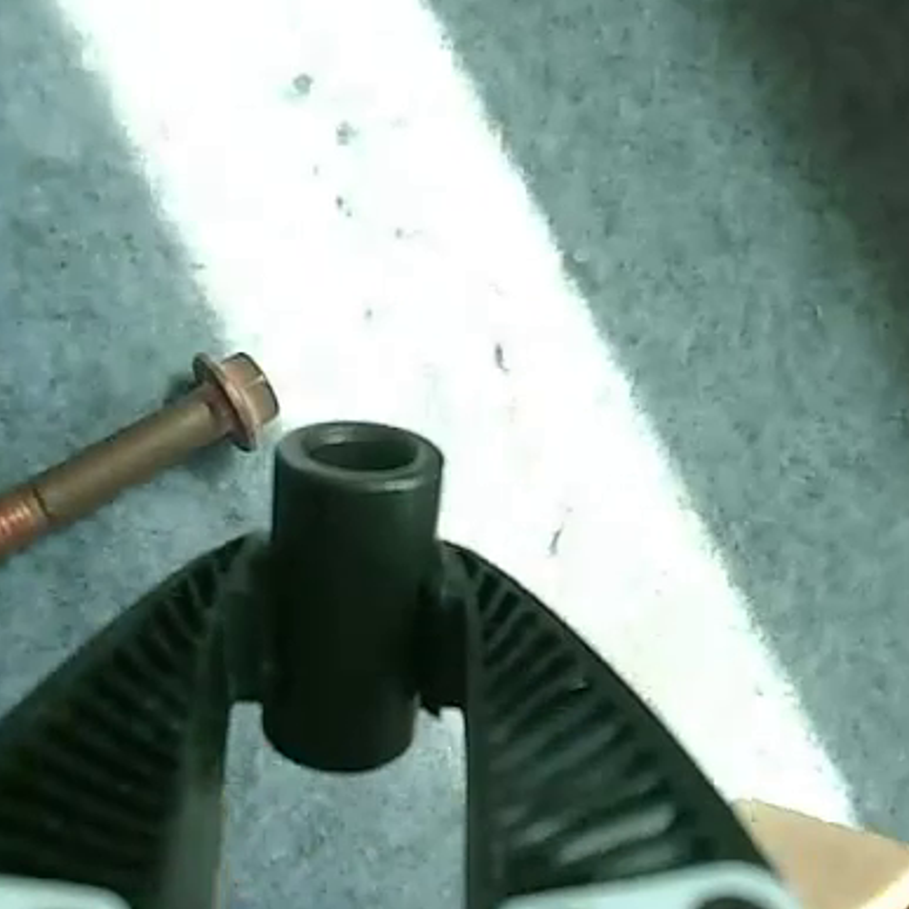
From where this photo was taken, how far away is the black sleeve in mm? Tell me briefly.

Roughly 112 millimetres from the viewpoint.

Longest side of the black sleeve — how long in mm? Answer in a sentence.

I'd put the black sleeve at 40 millimetres.

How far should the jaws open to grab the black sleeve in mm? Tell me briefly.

The black sleeve: about 18 millimetres.

